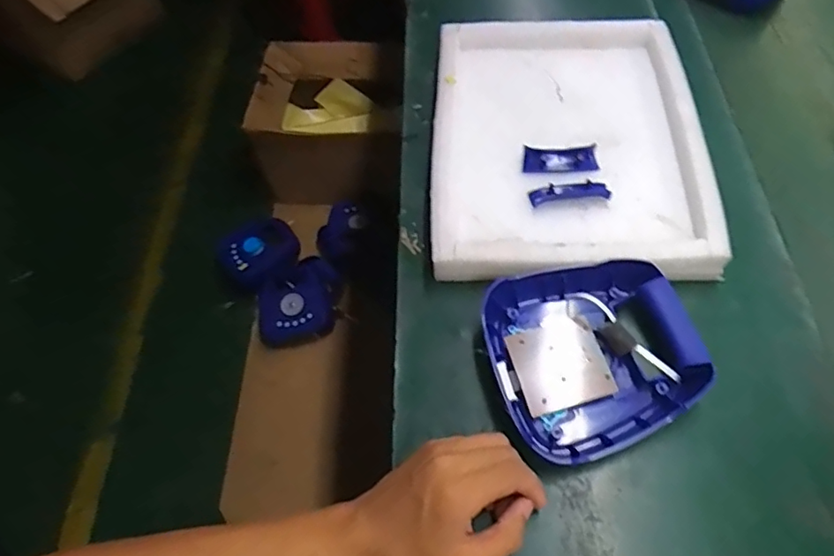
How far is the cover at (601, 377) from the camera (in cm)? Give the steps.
Endpoints: (497, 386), (689, 317)
Real span ≈ 18.3 cm
Span in the image = √((689 − 497)² + (386 − 317)²) = 204 px
Focal length ≈ 560 px
Depth = focal length × real span / span in the image = 560 × 18.3 / 204 = 50.2 cm
